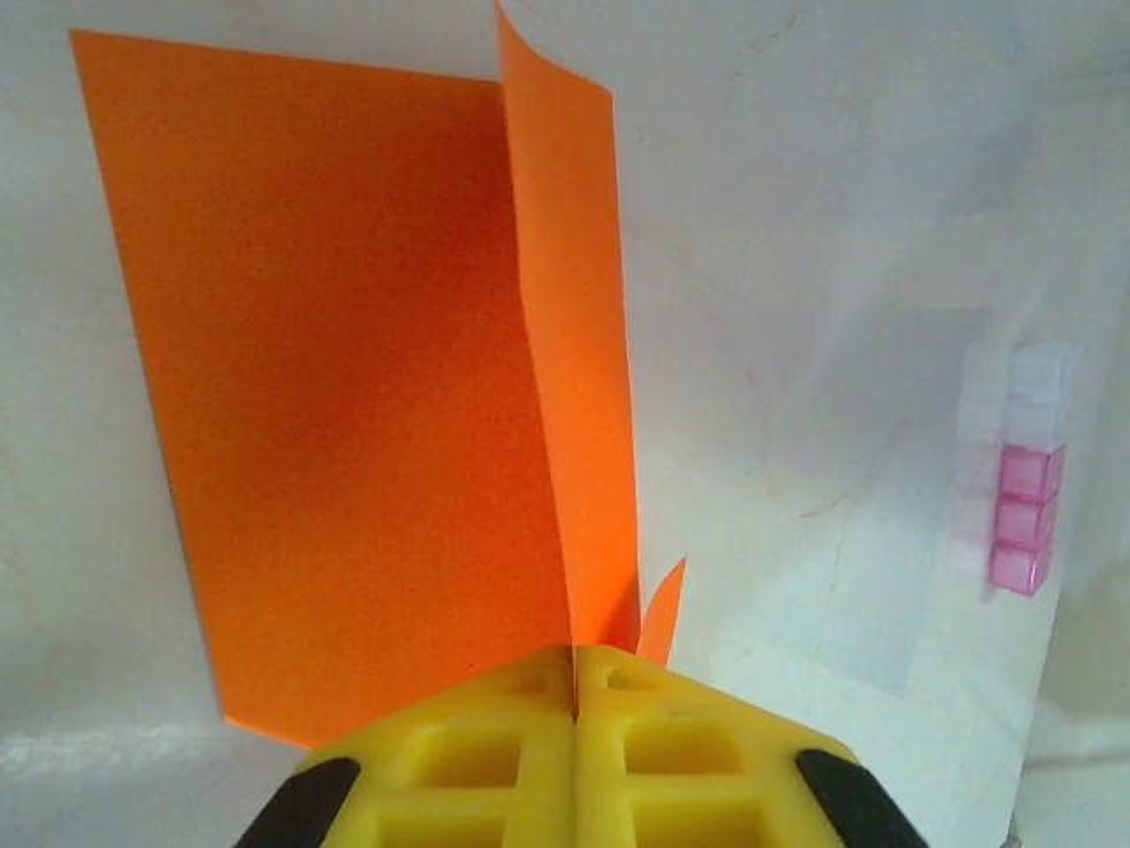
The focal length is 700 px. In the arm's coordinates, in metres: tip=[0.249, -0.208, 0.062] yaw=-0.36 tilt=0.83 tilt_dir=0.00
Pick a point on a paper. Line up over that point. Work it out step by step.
Paper: at (394, 414)
Where the gripper would land: (401, 590)
Gap right in the picture ≈ 0.001 m
Gap up in the picture ≈ 0.032 m
Picture right, in the arm's axes = (cos(yaw), sin(yaw)) = (cos(-0.36), sin(-0.36)) = (0.936, -0.352)
Picture up, in the arm's axes = (-sin(yaw), cos(yaw)) = (0.352, 0.936)
Move = gap right × picture right + gap up × picture up = 0.001 × (0.936, -0.352) + 0.032 × (0.352, 0.936) = (0.012, 0.030) m
New position = tip + move = (0.249, -0.208) + (0.012, 0.030) = (0.261, -0.178) m
Length of the move = √(0.012² + 0.030²) = 0.032 m
Lined up to begin with (within 0.02 m)? 0.032 ≥ 0.02, so no
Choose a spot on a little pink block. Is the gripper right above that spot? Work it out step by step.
Little pink block: at (1026, 525)
Where the gripper would land: (401, 590)
Gap right in the picture ≈ 0.385 m
Gap up in the picture ≈ -0.081 m (as if seen from straight overhead; perspective puts the point's pixel above the landing spot)
Picture right, in the arm's axes = (cos(yaw), sin(yaw)) = (cos(-0.36), sin(-0.36)) = (0.936, -0.352)
Picture up, in the arm's axes = (-sin(yaw), cos(yaw)) = (0.352, 0.936)
Move = gap right × picture right + gap up × picture up = 0.385 × (0.936, -0.352) + (-0.081) × (0.352, 0.936) = (0.332, -0.211) m
New position = tip + move = (0.249, -0.208) + (0.332, -0.211) = (0.581, -0.419) m
Length of the move = √(0.332² + (-0.211)²) = 0.393 m
Lined up (within 0.02 m)? 0.393 ≥ 0.02, so no
